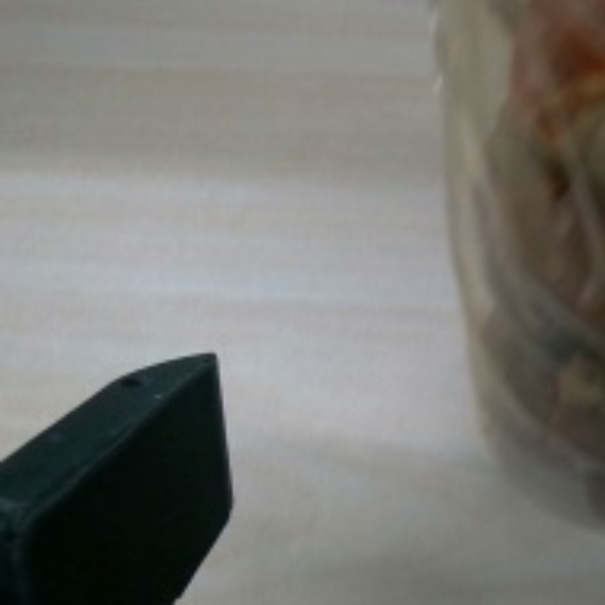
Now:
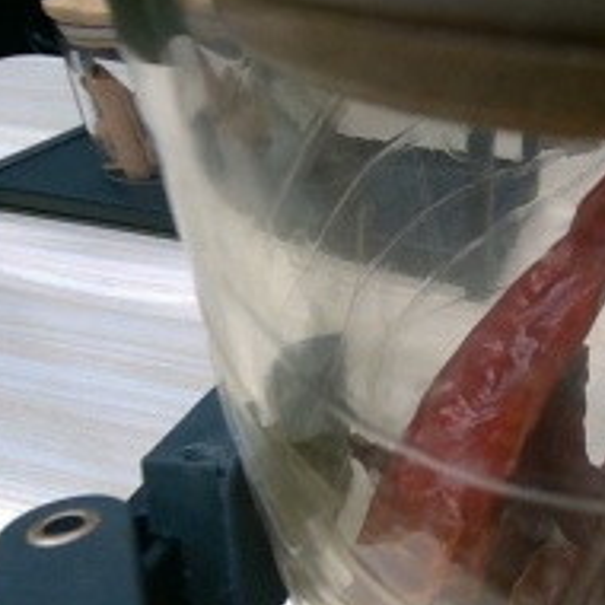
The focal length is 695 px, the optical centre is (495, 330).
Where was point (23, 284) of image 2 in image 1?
out of view
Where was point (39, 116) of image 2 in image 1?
out of view
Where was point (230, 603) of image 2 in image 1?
moved
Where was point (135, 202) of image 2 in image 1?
out of view
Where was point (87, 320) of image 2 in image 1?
out of view
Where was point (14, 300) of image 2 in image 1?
out of view
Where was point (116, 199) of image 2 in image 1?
out of view
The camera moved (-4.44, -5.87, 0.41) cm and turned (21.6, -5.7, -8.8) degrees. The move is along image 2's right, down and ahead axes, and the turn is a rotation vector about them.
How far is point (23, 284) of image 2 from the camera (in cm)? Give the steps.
Match in image 1: out of view, so can't triangulate
Depth: about 32.2 cm
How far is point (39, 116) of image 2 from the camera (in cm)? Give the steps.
Match in image 1: out of view, so can't triangulate
Depth: about 51.4 cm
